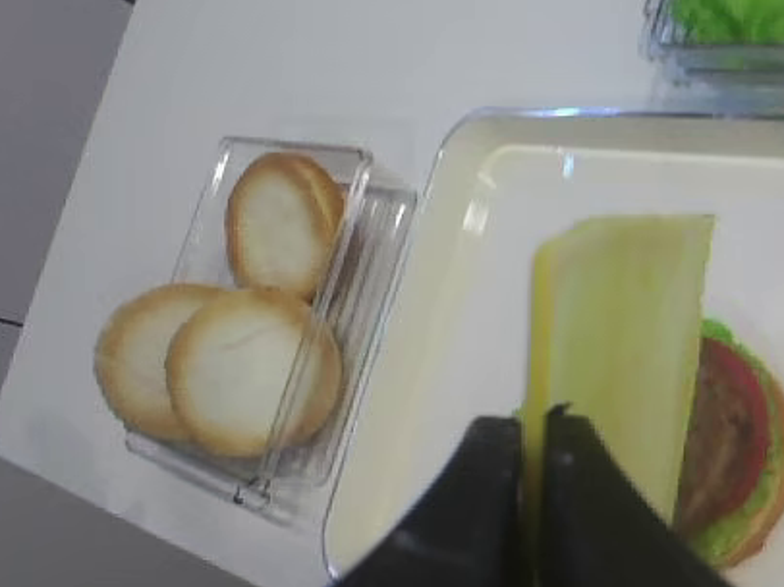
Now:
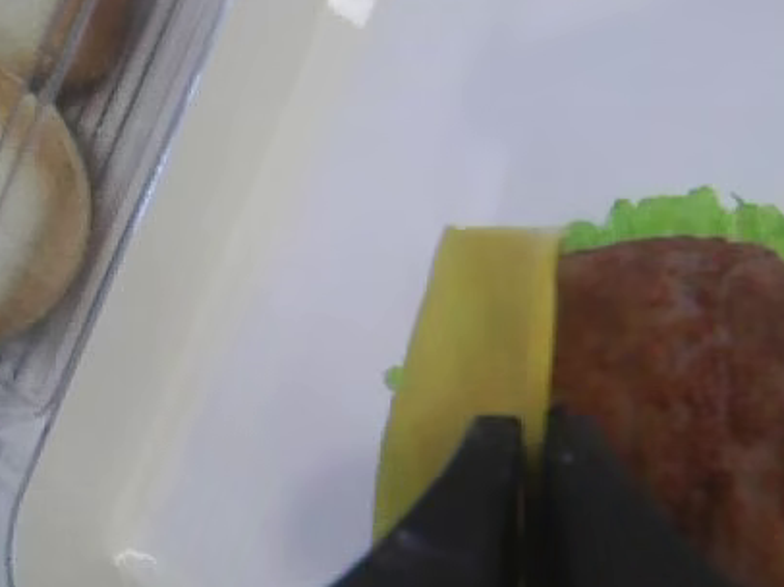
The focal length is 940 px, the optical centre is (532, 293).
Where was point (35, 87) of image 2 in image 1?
[310, 303]
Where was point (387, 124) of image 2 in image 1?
[496, 296]
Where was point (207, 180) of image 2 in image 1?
[406, 339]
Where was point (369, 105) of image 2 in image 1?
[486, 288]
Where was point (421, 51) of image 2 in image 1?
[510, 256]
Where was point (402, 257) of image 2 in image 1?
[512, 364]
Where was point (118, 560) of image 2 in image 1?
hidden
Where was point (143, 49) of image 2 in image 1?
[358, 275]
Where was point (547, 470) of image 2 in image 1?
on the gripper
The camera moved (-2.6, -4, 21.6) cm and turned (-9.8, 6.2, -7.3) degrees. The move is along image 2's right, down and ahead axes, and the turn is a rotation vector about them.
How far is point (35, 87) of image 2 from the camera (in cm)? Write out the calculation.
In image 1: (310, 303)
Lens distortion: small
Without the rotation = (310, 303) rotated by (9.8, -6.2, 7.3) degrees = (206, 102)
Shift in x = 206 - 35 = 171 px
Pixels from centre = 206 - 532 = -326 px
Depth = (focal length · move right - pixels from centre · move ahead) / shift = (940 · (-2.6) - (-326) · 21.6) / 171 = (-2444 - (-7041.6)) / 171 = 4597.6 / 171 = 26.9 cm
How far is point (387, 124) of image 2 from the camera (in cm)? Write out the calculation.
In image 1: (496, 296)
Lens distortion: small
Without the rotation = (496, 296) rotated by (9.8, -6.2, 7.3) degrees = (402, 122)
Shift in x = 402 - 387 = 15 px
Pixels from centre = 402 - 532 = -130 px
Depth = (focal length · move right - pixels from centre · move ahead) / shift = (940 · (-2.6) - (-130) · 21.6) / 15 = (-2444 - (-2808)) / 15 = 364 / 15 = 24.3 cm
